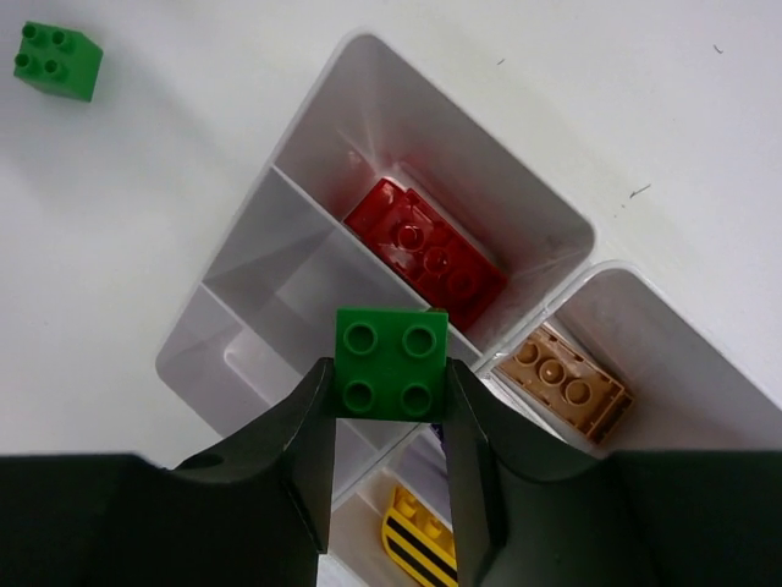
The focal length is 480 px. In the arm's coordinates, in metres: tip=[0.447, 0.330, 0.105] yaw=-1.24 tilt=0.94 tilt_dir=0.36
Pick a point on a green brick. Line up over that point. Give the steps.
Green brick: at (58, 60)
Spot straight below the gripper: (391, 369)
Offset right in the picture ≈ -0.184 m
Offset up in the picture ≈ 0.158 m
Picture right, in the arm's axes = (cos(yaw), sin(yaw)) = (cos(-1.24), sin(-1.24)) = (0.325, -0.946)
Picture up, in the arm's axes = (-sin(yaw), cos(yaw)) = (0.946, 0.325)
Move = offset right × picture right + offset up × picture up = -0.184 × (0.325, -0.946) + 0.158 × (0.946, 0.325) = (0.090, 0.225) m
Target = tip + move = (0.447, 0.330) + (0.090, 0.225) = (0.537, 0.555) m
Distance to move = √(0.090² + 0.225²) = 0.242 m
Lined up before moving (within 0.02 m)? 0.242 ≥ 0.02, so no
